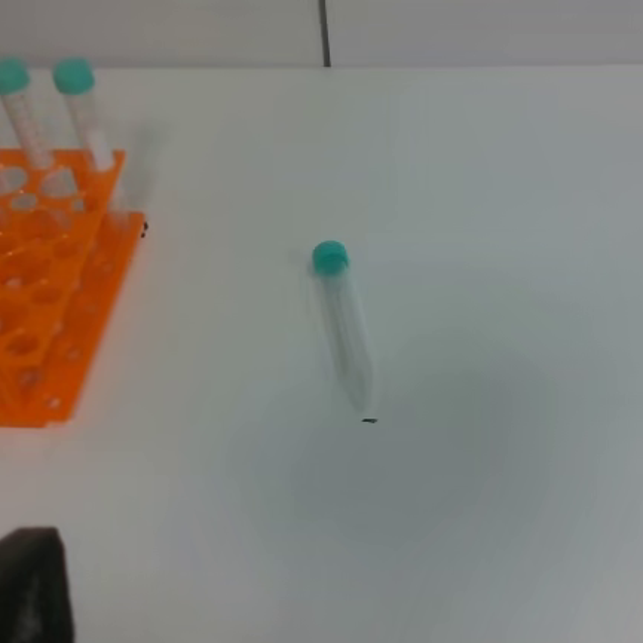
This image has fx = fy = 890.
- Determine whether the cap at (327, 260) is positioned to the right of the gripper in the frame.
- no
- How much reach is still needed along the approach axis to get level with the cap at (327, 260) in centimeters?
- 43.8cm
